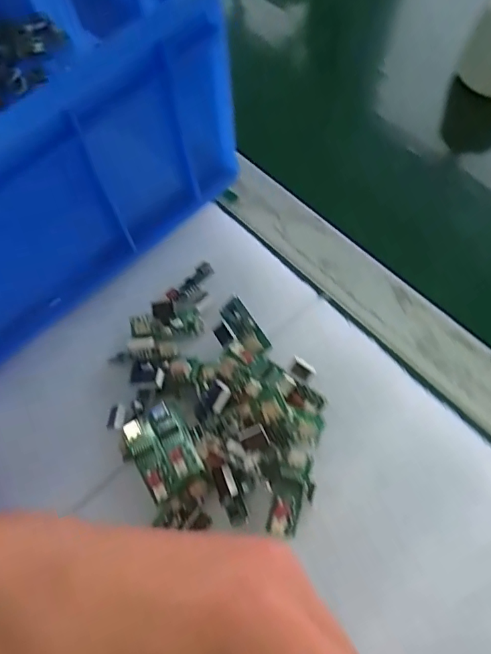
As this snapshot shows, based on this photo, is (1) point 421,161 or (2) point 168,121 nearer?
(2) point 168,121

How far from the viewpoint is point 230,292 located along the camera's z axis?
27.7 cm

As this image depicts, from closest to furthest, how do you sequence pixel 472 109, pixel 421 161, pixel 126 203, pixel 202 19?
pixel 202 19 < pixel 126 203 < pixel 472 109 < pixel 421 161

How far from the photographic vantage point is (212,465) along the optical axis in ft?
0.721

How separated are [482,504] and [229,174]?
0.230 meters

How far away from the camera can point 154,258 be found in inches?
11.64

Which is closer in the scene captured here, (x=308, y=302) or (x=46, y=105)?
(x=46, y=105)

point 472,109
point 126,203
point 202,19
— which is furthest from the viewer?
point 472,109

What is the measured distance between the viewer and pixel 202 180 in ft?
0.970

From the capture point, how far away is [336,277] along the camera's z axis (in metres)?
0.318

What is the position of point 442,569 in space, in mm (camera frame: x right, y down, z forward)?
(89, 110, 222)

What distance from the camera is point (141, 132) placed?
9.42 inches

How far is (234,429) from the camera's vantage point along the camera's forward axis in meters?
0.232

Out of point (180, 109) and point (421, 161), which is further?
point (421, 161)

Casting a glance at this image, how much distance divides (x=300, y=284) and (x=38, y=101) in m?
0.159

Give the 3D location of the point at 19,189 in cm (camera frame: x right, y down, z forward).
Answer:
(-9.6, -5.8, 20.7)

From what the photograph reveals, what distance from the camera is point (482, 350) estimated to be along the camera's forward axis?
0.971 feet

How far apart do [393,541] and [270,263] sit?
158mm

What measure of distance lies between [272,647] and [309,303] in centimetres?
18.2

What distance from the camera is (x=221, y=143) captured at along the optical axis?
28.4 centimetres

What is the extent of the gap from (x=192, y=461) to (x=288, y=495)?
47 mm

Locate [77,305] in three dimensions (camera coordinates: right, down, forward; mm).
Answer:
(-99, -13, 289)

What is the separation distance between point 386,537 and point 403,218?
37.66 inches
